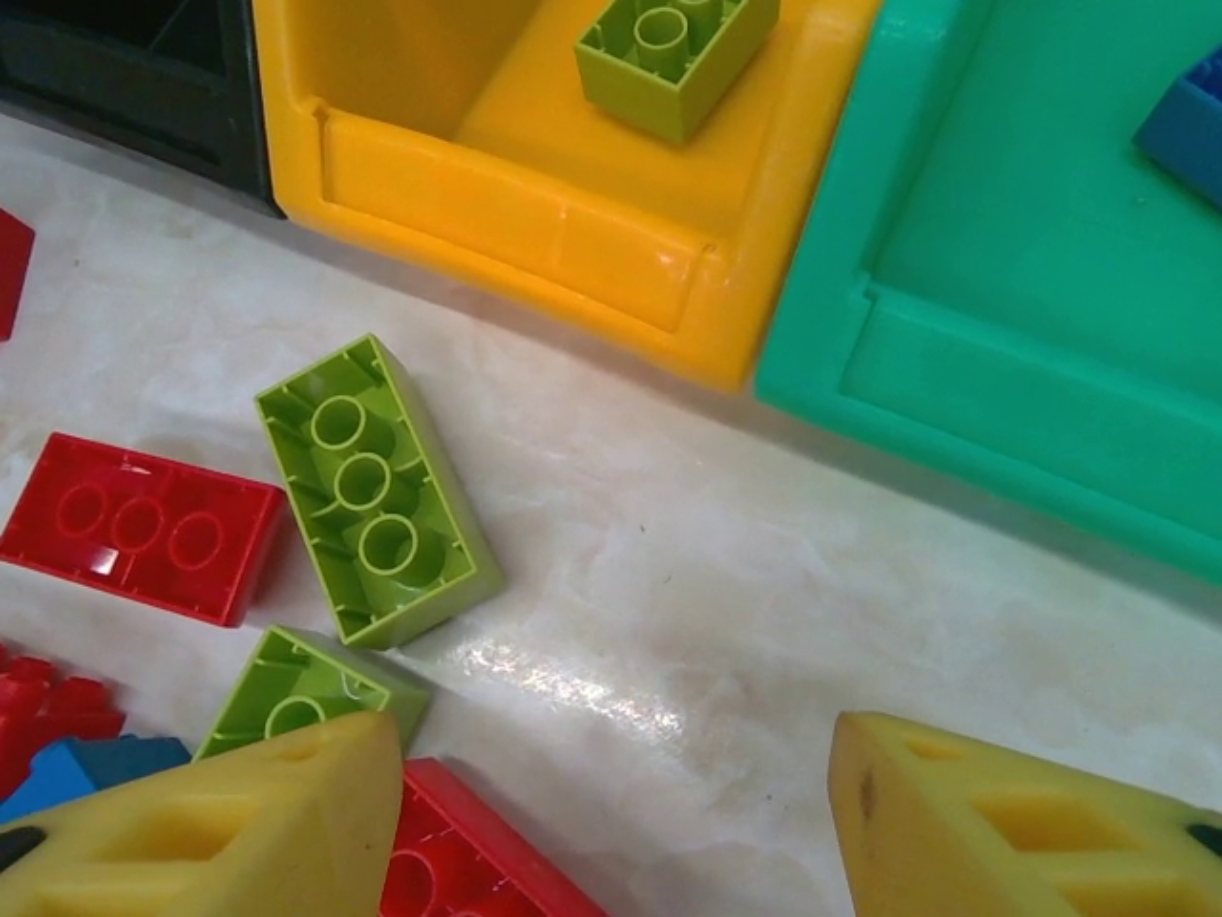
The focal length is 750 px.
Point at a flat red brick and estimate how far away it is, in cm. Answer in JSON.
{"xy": [138, 526], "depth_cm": 17.1}
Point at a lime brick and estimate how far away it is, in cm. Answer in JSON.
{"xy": [673, 52], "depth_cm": 18.3}
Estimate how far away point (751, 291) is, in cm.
13.6
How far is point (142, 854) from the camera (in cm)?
6.6
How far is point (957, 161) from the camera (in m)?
0.18
